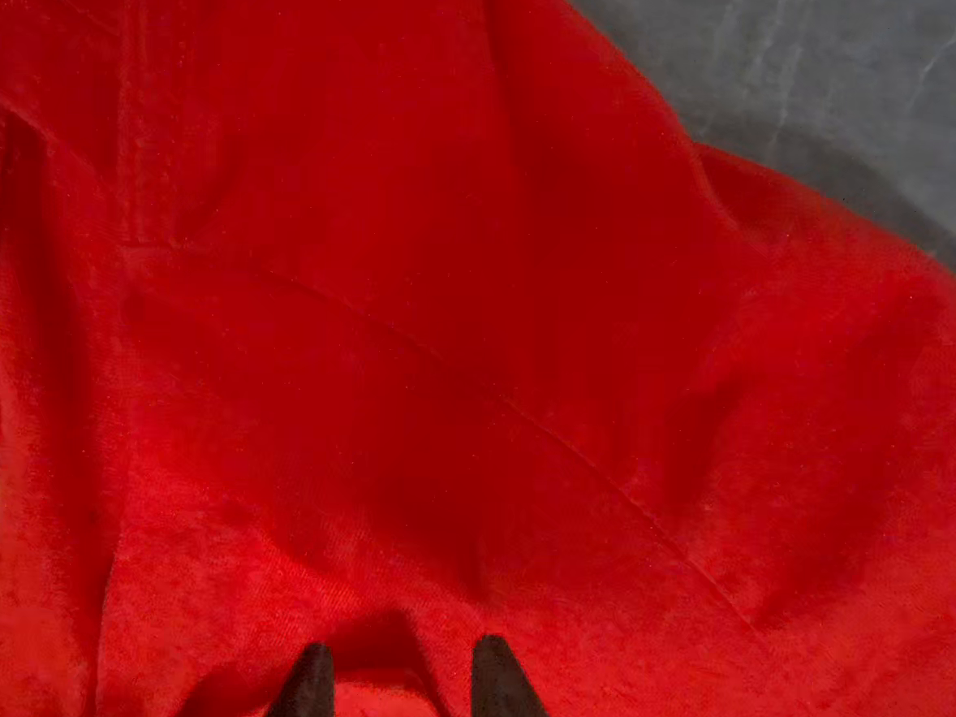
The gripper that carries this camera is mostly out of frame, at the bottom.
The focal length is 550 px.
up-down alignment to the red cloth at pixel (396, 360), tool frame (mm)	up by 43
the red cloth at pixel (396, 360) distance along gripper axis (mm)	33
